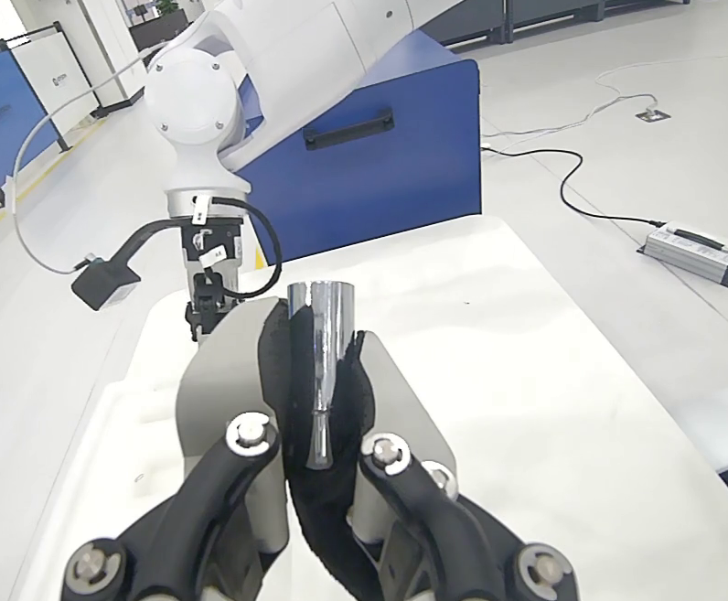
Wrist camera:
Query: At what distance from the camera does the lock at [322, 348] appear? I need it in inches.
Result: Relative to the camera, the lock at [322, 348] sits at a depth of 4.8 inches.
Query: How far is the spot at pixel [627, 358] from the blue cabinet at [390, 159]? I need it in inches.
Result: A straight line from the spot at pixel [627, 358] to the blue cabinet at [390, 159] would be 35.6 inches long.
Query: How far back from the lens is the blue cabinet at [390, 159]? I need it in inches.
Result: The blue cabinet at [390, 159] sits 29.0 inches from the camera.
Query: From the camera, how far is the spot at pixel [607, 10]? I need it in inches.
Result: From the viewpoint of this photo, the spot at pixel [607, 10] is 159.0 inches away.
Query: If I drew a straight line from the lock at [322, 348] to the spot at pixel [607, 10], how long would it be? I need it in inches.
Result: The segment joining the lock at [322, 348] and the spot at pixel [607, 10] has a length of 201.1 inches.
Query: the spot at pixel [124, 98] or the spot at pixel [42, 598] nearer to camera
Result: The nearer to the camera, of the spot at pixel [124, 98] and the spot at pixel [42, 598], is the spot at pixel [42, 598].
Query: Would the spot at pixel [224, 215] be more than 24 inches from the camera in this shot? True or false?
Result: false
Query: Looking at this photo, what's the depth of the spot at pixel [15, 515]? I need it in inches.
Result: The spot at pixel [15, 515] appears at a camera distance of 44.0 inches.
